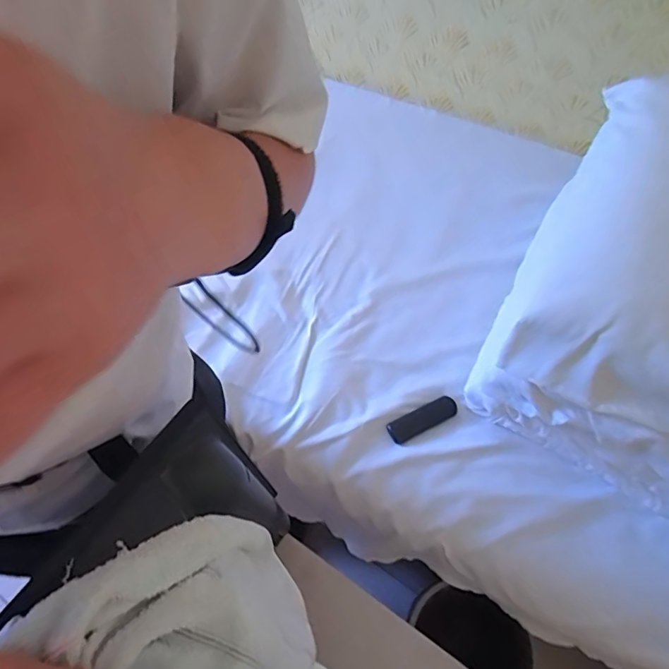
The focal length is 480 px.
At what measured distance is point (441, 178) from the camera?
1.23m

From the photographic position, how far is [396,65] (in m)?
1.26

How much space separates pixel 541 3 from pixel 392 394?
0.87 meters

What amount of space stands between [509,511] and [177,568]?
702 millimetres

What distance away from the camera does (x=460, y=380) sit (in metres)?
0.98

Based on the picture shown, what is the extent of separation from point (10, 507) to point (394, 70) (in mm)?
1287

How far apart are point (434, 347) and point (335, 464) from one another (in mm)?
338

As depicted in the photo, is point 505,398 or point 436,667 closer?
point 436,667

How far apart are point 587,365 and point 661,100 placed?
46.7cm

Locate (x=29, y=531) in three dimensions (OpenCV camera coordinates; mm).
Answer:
(-280, 180, 442)

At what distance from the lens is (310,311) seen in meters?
1.05

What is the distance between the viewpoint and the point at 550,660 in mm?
1203

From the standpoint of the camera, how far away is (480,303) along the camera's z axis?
105.1cm

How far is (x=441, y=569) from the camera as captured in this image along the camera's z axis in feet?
3.12

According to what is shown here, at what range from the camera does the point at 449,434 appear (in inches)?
36.11

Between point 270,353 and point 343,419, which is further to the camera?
point 270,353

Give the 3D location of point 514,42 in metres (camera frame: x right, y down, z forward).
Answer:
(0.406, -0.658, 1.089)

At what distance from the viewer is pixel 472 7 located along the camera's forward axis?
3.502 ft

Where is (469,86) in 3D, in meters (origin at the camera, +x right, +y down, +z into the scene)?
(0.339, -0.622, 1.210)

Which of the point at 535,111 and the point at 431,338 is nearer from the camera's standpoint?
the point at 431,338

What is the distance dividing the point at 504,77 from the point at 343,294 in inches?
26.10

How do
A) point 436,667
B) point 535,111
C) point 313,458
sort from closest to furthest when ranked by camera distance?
point 436,667
point 313,458
point 535,111

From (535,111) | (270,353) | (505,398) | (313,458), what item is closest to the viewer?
(505,398)
